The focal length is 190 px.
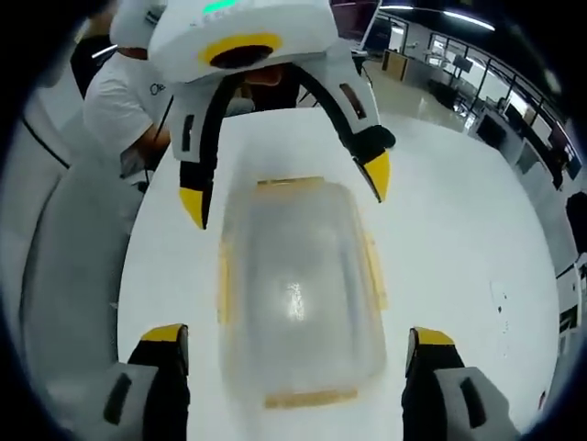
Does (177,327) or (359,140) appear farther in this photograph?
(359,140)

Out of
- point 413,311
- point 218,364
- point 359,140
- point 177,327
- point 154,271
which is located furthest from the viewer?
point 154,271

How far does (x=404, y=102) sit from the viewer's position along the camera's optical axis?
2.081 meters

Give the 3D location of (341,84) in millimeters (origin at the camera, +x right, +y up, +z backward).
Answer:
(28, 89, -87)

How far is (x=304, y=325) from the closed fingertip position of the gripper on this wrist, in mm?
64

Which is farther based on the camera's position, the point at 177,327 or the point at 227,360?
the point at 227,360

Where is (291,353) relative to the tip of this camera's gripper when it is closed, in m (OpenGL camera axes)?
(-0.015, -0.062, -0.038)

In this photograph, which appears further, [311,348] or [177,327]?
[311,348]

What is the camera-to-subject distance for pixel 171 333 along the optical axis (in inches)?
3.03

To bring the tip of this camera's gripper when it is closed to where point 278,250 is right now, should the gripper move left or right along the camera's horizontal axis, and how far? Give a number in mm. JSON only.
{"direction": "left", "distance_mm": 30}

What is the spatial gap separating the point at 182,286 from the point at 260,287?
0.098 metres

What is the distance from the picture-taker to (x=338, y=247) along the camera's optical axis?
221 millimetres

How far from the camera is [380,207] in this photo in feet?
0.814

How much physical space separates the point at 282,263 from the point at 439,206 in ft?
0.877

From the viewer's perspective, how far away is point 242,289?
0.199 metres

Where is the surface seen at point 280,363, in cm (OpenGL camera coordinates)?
(-1.4, -12.8, -16.1)

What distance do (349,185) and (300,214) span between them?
3.53 inches

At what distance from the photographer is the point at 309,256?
0.710ft

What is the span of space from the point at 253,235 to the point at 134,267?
7.64 inches

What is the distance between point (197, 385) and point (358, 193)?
321 millimetres

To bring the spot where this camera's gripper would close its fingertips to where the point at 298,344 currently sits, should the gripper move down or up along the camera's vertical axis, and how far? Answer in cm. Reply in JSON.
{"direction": "down", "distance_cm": 5.3}

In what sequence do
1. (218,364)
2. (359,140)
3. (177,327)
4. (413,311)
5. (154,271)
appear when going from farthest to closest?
(154,271)
(413,311)
(218,364)
(359,140)
(177,327)

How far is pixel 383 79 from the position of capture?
261.0 centimetres

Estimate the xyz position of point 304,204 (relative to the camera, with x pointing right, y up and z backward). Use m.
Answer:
(0.012, 0.039, -0.250)

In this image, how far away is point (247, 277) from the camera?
0.674 ft

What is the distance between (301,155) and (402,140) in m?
0.235

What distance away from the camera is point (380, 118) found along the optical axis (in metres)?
0.374
